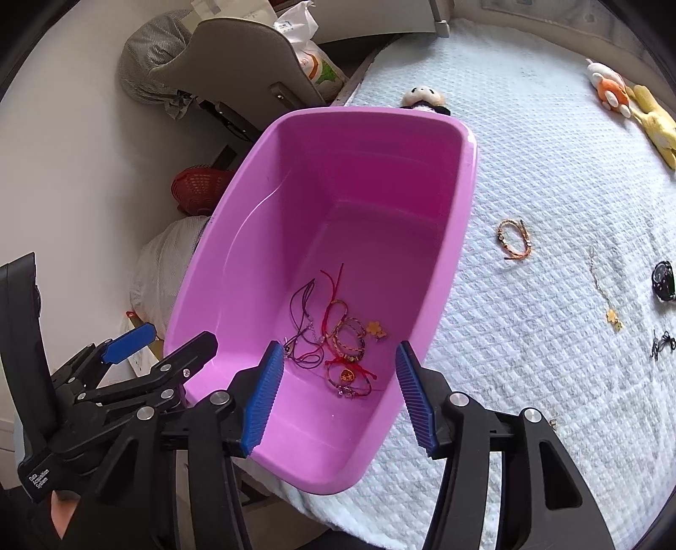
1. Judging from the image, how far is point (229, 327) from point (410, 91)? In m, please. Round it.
0.53
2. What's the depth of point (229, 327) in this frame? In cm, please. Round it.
32
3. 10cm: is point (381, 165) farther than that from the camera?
Yes.
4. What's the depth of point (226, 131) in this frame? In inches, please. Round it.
41
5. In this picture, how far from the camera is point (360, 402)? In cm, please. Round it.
34
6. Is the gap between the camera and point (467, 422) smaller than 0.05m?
No.
